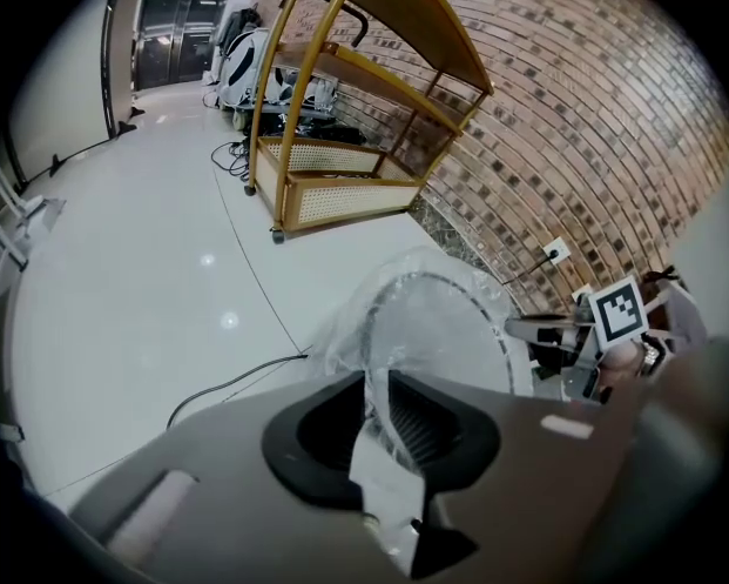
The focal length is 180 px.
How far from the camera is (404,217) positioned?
817 mm

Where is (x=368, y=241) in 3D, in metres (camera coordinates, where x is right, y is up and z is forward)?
(0.012, 0.180, 0.614)

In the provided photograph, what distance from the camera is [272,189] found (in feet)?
1.335

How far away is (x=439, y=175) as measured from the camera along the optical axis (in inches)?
26.86

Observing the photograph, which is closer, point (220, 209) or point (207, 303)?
point (207, 303)

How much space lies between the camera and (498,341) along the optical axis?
8.42 inches

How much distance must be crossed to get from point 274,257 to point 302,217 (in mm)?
128

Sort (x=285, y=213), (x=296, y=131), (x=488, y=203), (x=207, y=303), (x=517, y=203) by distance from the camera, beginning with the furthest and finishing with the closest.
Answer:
(x=296, y=131), (x=488, y=203), (x=517, y=203), (x=285, y=213), (x=207, y=303)

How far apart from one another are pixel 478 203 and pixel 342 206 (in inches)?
22.88

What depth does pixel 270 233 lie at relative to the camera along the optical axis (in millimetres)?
467

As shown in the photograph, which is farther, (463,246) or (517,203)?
(463,246)

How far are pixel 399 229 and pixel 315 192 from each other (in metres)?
0.449

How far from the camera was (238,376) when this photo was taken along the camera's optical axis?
281 mm

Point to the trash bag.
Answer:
(426, 330)

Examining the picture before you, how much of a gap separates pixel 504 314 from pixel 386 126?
1.035 meters

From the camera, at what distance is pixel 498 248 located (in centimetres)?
64.5

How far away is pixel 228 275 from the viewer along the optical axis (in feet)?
1.188

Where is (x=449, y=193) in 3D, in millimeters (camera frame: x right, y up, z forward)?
(382, 449, 693)
